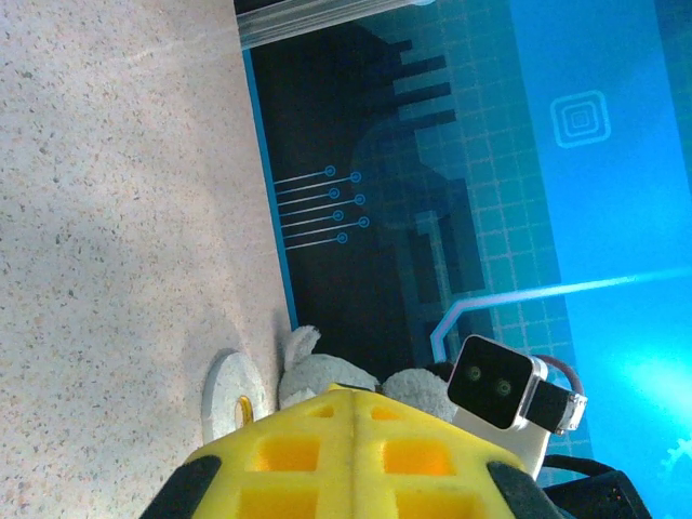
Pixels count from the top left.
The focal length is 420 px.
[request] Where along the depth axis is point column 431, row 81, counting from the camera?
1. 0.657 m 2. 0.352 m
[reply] 1.
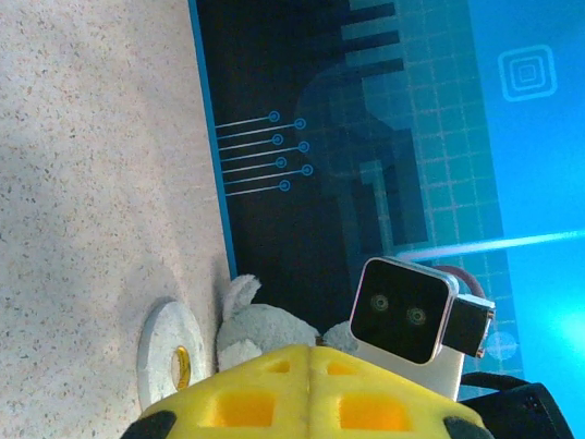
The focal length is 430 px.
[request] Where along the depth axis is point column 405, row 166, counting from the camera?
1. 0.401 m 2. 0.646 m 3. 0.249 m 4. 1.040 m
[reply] 2.
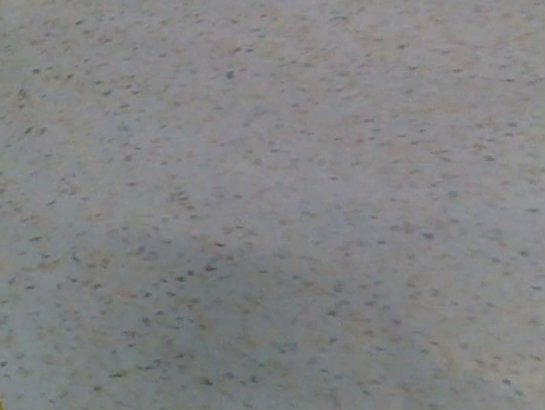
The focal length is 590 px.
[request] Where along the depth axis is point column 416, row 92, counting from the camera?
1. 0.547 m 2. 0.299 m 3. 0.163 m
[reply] 2.
